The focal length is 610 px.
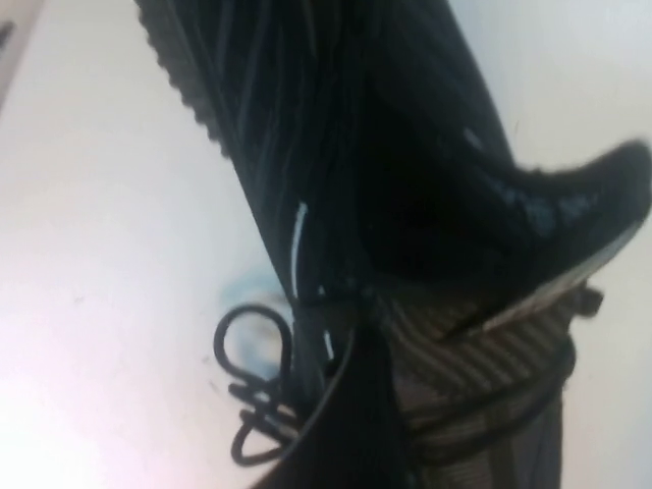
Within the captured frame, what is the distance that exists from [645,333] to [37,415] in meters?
0.27

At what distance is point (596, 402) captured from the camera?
26.1cm

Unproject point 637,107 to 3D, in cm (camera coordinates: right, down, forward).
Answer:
(14.5, -6.5, 28.1)

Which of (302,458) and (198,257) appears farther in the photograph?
(198,257)

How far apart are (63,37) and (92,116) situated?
43 mm

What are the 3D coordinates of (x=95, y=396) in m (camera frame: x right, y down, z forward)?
(-0.098, 0.064, 0.271)

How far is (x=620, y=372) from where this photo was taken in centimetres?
26.4

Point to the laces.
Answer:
[256,378]

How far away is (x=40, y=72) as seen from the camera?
29.4 cm

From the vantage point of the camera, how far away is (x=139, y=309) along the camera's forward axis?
275mm

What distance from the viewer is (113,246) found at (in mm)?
279

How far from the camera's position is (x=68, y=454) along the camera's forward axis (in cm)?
26.8

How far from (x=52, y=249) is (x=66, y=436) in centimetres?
8.3

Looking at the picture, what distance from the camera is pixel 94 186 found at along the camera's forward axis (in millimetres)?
284

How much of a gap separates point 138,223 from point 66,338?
0.06 meters

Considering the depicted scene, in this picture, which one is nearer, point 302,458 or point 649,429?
point 302,458

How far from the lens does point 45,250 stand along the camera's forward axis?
0.28m
